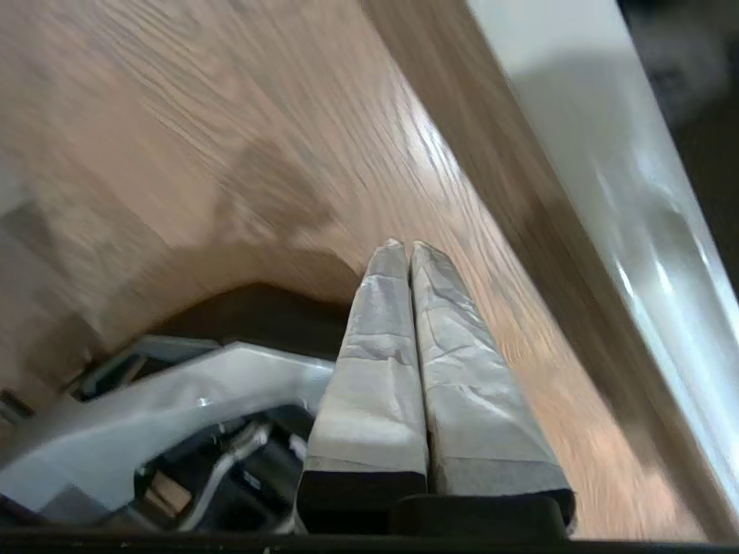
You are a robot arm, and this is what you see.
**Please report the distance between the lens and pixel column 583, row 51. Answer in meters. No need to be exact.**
about 0.64 meters

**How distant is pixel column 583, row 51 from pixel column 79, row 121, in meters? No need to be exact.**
about 0.70 meters

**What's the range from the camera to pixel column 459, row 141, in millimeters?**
about 701 millimeters

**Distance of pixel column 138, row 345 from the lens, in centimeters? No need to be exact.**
about 63 centimeters

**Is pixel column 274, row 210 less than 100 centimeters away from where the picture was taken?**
yep

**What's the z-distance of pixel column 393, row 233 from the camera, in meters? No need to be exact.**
about 0.76 meters

